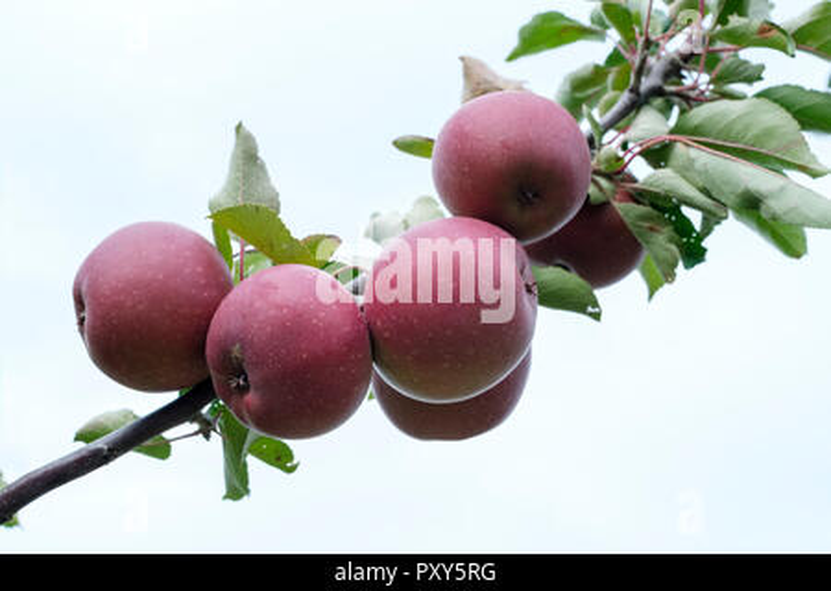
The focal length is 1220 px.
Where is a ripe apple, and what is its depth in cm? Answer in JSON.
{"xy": [451, 309], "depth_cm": 50.5}
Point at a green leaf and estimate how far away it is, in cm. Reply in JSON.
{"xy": [264, 233], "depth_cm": 52.4}
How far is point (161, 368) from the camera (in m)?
0.52
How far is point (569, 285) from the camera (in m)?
0.57
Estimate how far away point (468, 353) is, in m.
0.51
